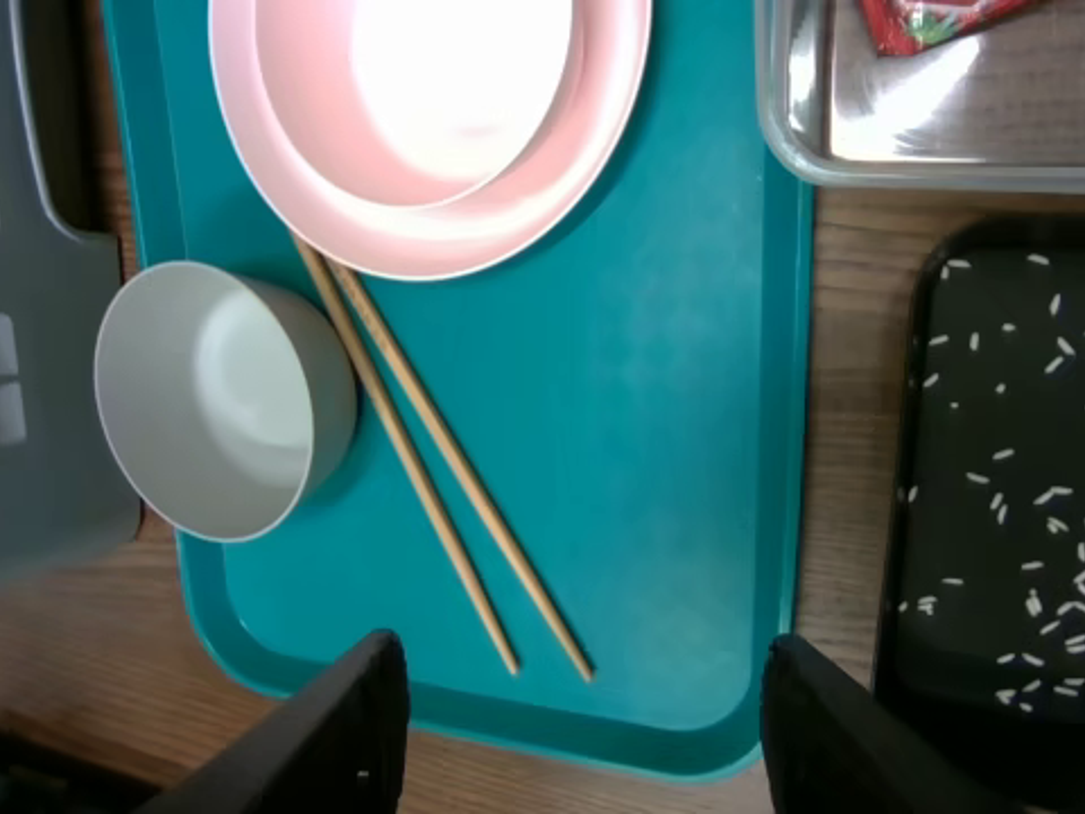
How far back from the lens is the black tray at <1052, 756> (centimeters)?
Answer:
Its depth is about 26.4 centimeters.
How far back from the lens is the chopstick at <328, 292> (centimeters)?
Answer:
Its depth is about 32.3 centimeters.
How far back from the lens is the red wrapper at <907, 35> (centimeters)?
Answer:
Its depth is about 23.3 centimeters.
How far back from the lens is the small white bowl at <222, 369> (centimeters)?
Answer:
Its depth is about 35.6 centimeters.
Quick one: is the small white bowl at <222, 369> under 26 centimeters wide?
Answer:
Yes.
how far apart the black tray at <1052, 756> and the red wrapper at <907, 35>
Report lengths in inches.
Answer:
It's about 10.1 inches.
